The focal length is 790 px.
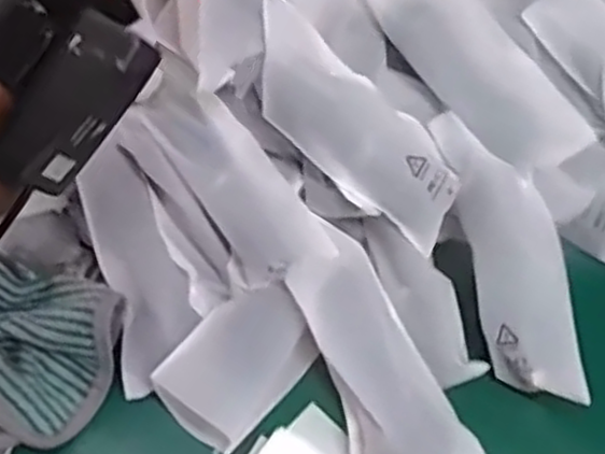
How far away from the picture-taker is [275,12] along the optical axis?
1.237 feet

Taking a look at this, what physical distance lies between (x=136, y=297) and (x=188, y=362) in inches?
1.80

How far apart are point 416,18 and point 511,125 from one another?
3.05 inches

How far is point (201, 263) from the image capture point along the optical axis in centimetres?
41.9

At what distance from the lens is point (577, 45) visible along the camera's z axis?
438 mm

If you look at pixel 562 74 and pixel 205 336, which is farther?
pixel 562 74

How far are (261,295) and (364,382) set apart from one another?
0.070 metres

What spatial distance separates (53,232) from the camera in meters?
0.432

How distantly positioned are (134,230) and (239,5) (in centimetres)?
12.8

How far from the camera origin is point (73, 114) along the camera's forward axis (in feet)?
0.958

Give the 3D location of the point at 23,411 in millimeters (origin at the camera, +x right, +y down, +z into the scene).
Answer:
(-135, 89, 387)

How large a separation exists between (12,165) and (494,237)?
23.6 cm

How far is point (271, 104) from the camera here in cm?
39.0

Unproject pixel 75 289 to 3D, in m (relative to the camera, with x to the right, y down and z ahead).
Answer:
(-0.117, 0.032, 0.409)

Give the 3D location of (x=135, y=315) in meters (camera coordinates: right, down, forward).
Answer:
(-0.086, 0.045, 0.409)

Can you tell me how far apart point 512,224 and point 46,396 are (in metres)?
0.248

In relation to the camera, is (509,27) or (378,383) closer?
(378,383)

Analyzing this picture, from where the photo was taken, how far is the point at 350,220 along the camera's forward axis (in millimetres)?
437

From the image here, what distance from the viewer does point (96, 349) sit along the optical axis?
392 mm

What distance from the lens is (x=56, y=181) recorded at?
303 mm
